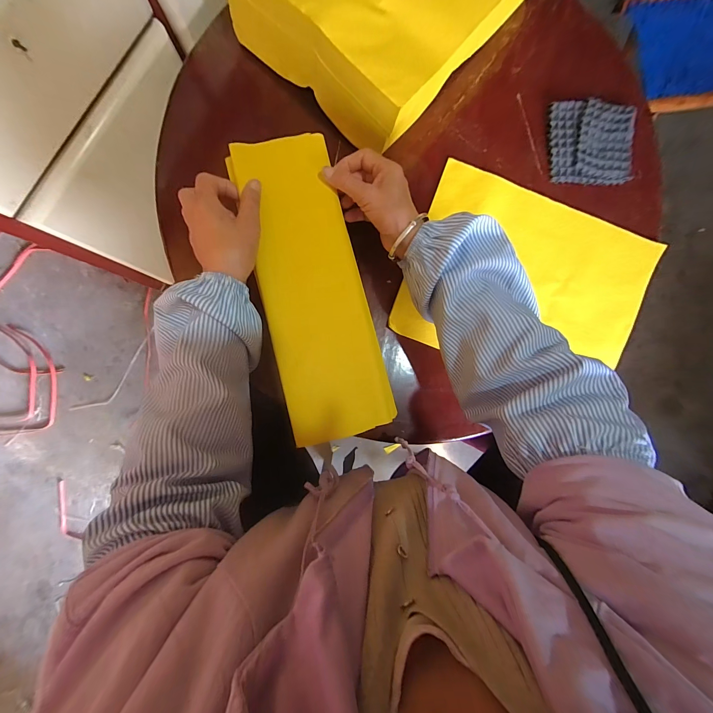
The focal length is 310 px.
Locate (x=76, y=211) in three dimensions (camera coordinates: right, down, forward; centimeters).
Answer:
(-42.8, -22.1, 47.6)

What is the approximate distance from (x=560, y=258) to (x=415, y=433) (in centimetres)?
34.6

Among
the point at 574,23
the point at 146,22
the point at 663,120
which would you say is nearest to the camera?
the point at 146,22

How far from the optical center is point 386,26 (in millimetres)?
345

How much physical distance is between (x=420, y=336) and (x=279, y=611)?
34.7 cm

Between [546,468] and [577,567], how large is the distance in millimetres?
78

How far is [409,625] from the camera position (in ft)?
0.65

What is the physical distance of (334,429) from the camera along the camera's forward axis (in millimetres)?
357

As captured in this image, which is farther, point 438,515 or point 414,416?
point 414,416

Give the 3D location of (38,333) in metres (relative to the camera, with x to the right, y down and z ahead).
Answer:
(-0.895, -0.065, 0.879)

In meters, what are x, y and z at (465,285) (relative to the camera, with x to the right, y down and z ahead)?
(0.115, -0.075, 0.329)

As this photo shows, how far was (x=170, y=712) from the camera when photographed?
145 mm

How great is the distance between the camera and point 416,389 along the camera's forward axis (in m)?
0.46

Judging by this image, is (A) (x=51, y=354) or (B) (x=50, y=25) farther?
(A) (x=51, y=354)

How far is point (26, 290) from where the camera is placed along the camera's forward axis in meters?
0.88

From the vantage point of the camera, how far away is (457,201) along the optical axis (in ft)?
1.50

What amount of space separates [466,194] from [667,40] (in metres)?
0.76

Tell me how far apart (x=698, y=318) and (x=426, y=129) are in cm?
111.5

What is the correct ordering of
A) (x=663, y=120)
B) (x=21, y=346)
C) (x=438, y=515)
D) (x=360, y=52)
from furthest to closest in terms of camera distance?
(x=663, y=120) > (x=21, y=346) > (x=360, y=52) > (x=438, y=515)

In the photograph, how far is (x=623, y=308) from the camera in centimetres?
47.9

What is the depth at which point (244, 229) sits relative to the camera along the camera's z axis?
32.1cm

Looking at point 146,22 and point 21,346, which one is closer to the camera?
point 146,22

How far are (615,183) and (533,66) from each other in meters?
0.22
